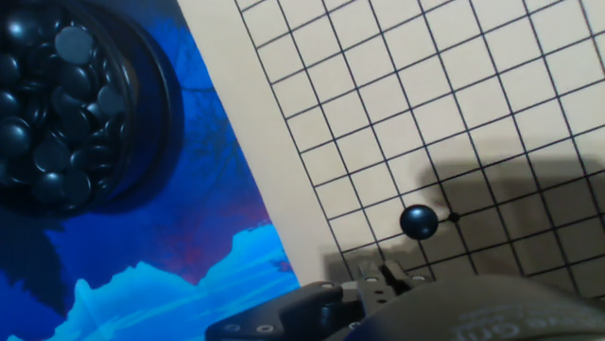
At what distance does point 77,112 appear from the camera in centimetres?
25.0

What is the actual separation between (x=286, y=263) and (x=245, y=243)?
1.21 inches

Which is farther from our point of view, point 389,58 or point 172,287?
point 172,287

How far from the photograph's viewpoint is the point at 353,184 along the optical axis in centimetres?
26.0

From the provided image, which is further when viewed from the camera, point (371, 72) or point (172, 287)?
point (172, 287)

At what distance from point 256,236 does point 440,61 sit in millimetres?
155

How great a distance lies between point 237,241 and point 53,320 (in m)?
0.175

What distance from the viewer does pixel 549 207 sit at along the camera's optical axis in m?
0.236

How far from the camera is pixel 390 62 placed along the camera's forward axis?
0.788 feet

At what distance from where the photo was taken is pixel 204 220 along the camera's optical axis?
288 millimetres

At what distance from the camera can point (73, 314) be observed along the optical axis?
0.330 m

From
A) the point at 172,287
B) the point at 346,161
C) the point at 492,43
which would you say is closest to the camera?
the point at 492,43

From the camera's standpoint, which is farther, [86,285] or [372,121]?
[86,285]

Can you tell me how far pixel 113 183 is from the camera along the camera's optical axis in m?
0.238

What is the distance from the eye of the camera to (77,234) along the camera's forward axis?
1.031ft

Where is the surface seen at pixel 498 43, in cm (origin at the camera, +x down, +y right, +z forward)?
(-6.8, 10.0, 22.6)

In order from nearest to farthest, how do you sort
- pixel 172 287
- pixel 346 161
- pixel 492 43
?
1. pixel 492 43
2. pixel 346 161
3. pixel 172 287

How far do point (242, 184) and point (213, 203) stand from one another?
2.5 cm

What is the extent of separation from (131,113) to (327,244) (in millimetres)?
138

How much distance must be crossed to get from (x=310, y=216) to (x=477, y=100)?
11.8 cm

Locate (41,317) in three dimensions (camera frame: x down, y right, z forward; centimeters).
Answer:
(11.4, -21.1, 33.7)

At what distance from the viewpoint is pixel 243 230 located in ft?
0.927

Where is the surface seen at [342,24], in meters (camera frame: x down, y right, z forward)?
(-0.084, 0.019, 0.242)
